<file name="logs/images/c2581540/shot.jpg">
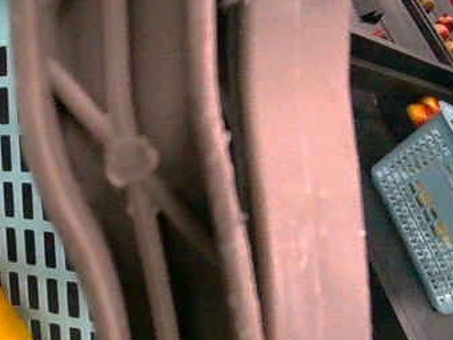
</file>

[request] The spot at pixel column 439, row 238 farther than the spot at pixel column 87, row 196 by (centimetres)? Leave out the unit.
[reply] 108.7
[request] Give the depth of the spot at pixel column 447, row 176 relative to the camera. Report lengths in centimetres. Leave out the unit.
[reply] 115.9
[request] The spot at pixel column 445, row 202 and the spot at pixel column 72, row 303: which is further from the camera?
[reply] spot at pixel column 445, row 202
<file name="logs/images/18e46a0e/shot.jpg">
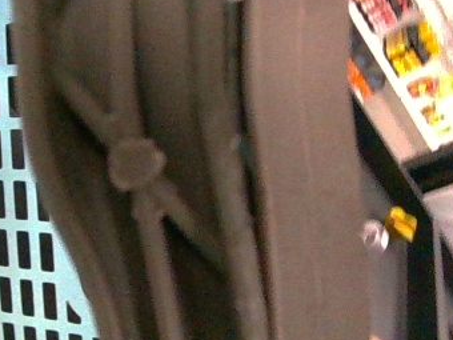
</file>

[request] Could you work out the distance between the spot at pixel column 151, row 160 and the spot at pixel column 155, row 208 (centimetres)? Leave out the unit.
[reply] 0.7
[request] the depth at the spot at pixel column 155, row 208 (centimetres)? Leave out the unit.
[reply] 6.9
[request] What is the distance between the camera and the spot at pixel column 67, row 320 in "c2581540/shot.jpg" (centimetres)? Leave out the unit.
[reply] 28.1
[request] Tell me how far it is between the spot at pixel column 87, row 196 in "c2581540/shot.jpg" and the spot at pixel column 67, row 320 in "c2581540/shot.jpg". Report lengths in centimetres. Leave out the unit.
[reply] 23.2
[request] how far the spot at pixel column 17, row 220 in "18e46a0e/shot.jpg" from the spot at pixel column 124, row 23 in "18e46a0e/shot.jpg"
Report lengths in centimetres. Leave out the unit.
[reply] 23.5
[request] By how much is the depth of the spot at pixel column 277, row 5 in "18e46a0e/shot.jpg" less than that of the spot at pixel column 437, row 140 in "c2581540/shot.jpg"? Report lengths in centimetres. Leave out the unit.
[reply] 110.6
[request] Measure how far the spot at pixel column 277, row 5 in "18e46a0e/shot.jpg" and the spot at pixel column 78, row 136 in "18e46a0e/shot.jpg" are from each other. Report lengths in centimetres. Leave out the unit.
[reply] 3.1
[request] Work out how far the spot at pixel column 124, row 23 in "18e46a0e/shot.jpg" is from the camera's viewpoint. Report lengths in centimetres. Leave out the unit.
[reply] 6.8
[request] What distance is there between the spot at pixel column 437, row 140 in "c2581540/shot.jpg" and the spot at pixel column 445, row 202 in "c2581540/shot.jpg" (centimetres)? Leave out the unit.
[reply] 12.8
